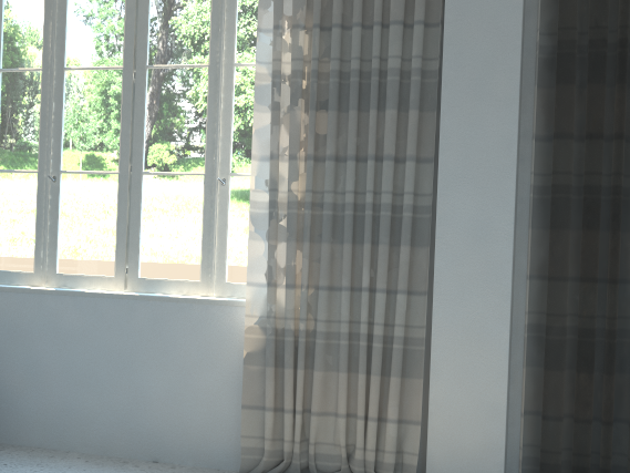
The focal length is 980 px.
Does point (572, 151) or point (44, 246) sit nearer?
point (572, 151)

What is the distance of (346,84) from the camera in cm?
510

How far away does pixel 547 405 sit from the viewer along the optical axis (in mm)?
4682

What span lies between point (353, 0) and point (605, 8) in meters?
1.23

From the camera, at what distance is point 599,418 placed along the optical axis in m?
4.71

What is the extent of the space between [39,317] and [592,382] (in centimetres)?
305

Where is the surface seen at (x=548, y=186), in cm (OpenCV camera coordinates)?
(113, -24, 482)

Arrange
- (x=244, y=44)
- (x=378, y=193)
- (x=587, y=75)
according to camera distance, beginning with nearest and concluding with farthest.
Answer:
1. (x=587, y=75)
2. (x=378, y=193)
3. (x=244, y=44)

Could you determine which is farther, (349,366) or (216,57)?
(216,57)

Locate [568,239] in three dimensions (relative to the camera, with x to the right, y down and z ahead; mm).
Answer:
(1190, 16, 4679)

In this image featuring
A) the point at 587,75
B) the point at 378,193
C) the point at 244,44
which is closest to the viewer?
the point at 587,75

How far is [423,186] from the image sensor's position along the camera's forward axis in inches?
195

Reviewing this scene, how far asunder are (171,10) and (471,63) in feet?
5.83

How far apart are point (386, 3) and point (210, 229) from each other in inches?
60.4

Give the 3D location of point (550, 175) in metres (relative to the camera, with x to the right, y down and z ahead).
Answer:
(1.14, -0.29, 4.82)

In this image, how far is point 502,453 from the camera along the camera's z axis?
4750 mm

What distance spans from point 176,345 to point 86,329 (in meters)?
0.56

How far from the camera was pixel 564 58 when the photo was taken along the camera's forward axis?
4.70 metres

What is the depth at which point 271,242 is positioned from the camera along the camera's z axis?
5.09 meters

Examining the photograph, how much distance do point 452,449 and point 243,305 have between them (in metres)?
1.32

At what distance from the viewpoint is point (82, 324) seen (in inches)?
218

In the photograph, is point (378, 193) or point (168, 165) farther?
point (168, 165)

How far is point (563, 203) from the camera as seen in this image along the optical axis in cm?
469
